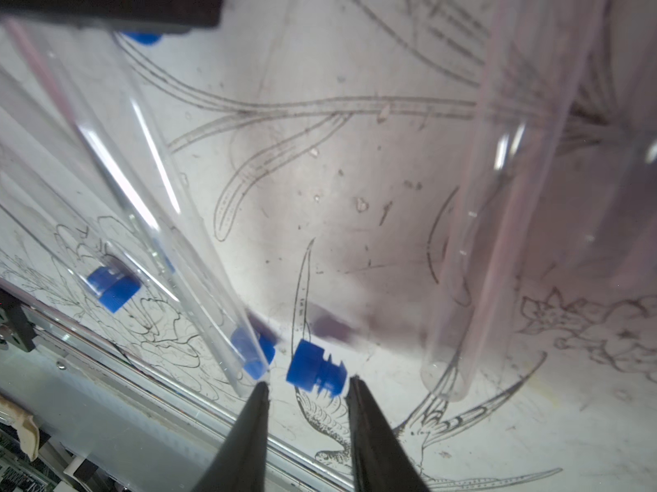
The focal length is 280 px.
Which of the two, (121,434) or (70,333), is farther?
(121,434)

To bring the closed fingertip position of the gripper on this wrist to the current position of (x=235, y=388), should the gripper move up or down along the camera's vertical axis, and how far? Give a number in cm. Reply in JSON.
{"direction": "down", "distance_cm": 3.2}

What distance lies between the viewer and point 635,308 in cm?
7.5

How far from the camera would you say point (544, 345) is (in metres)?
0.09

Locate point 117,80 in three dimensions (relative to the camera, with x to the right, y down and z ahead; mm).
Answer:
(-66, -48, 81)

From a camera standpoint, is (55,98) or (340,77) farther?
(55,98)

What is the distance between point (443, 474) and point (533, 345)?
0.10 meters

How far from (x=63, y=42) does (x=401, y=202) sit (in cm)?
11.3

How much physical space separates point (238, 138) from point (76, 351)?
0.872ft

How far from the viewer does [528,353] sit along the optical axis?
0.301 feet

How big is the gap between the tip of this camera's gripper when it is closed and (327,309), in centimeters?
2.9

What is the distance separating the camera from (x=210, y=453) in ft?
0.78

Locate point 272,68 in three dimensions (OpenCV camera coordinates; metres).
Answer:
(-0.014, -0.042, 0.068)

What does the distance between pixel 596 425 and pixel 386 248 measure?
9.1 centimetres

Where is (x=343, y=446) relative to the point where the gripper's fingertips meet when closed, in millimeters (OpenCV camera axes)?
(15, 60, 68)

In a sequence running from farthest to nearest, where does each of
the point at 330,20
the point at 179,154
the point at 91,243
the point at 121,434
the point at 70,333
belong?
the point at 121,434
the point at 70,333
the point at 91,243
the point at 179,154
the point at 330,20

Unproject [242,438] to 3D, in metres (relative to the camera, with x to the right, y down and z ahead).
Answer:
(-0.022, 0.045, 0.069)

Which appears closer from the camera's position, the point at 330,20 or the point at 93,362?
the point at 330,20

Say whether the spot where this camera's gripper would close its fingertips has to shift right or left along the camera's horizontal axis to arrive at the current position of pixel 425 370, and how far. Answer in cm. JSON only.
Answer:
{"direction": "right", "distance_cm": 4.3}

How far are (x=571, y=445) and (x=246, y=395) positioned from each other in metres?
0.15

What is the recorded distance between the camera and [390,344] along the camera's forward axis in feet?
0.35

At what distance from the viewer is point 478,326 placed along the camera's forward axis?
91 mm

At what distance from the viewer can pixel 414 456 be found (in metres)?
0.15

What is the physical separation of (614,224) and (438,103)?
0.05 metres

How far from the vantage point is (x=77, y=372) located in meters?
0.24

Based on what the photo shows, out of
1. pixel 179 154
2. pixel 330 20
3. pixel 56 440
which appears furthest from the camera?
pixel 56 440

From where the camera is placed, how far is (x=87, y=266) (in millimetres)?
146
